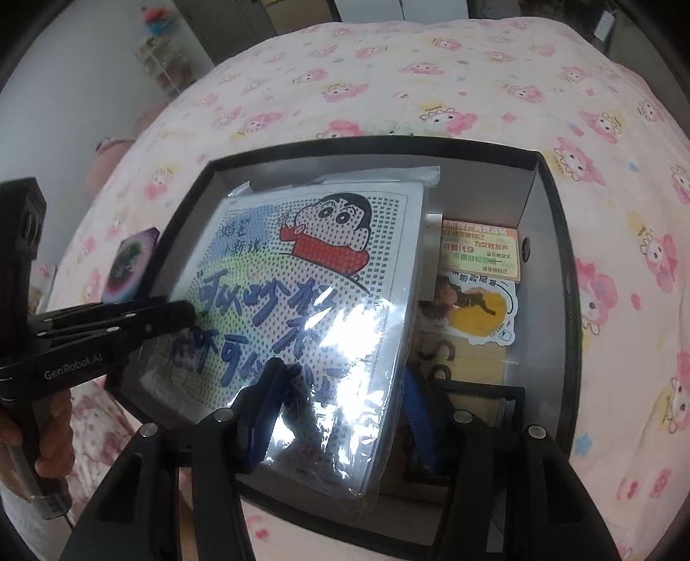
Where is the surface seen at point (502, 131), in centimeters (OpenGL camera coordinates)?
(21.2, 21.4, -25.4)

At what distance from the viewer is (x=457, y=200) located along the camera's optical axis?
0.197 metres

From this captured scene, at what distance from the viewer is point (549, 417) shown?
0.300 feet

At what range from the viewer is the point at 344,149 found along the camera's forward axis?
18.4cm

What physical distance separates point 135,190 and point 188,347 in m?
0.515

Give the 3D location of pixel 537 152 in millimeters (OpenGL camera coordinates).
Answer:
(137, 99, -128)

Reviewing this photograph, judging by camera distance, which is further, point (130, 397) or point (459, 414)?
point (130, 397)

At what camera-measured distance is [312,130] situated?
34.0 centimetres

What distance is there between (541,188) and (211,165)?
29.0cm

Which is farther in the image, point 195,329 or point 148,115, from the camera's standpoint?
point 148,115

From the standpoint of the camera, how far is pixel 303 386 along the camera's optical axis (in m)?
0.119

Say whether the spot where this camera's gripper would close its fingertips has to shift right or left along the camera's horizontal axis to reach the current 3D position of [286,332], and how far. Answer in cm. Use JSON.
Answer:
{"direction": "left", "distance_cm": 2.9}

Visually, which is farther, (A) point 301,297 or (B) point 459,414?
(A) point 301,297

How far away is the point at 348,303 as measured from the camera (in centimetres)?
12.9

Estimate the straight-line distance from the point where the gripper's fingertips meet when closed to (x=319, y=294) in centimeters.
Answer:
3.9

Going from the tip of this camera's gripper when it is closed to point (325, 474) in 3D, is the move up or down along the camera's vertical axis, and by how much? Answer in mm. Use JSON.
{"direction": "down", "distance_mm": 45}

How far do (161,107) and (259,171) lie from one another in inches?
89.30

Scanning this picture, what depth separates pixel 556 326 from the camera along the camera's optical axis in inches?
4.33

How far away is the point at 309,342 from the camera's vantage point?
0.418 feet

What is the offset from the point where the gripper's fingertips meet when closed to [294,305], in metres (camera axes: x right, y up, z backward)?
(-0.026, 0.030, -0.009)

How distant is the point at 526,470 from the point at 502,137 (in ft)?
1.174

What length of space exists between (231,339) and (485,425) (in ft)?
0.441

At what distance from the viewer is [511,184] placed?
6.26 inches

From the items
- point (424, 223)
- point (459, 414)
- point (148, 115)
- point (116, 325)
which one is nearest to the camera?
point (459, 414)

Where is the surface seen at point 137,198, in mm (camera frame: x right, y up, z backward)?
(-433, 202, -414)

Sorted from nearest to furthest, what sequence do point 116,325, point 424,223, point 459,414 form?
point 459,414 < point 116,325 < point 424,223

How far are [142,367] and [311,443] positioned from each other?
15.9cm
